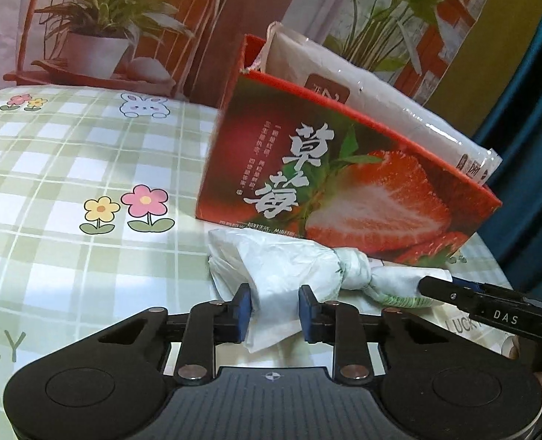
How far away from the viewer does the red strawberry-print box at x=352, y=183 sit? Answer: 8.1 in.
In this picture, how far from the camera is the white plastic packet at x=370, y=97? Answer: 6.6 in.
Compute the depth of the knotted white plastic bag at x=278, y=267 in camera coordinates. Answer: 5.8 in.
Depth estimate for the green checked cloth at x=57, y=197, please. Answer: 7.0 in.
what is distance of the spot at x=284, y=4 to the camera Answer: 15.1 in.
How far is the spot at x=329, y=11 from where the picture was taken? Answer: 15.6 in.
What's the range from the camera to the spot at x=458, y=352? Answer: 2.3 in.
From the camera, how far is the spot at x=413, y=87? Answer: 20.6 in.
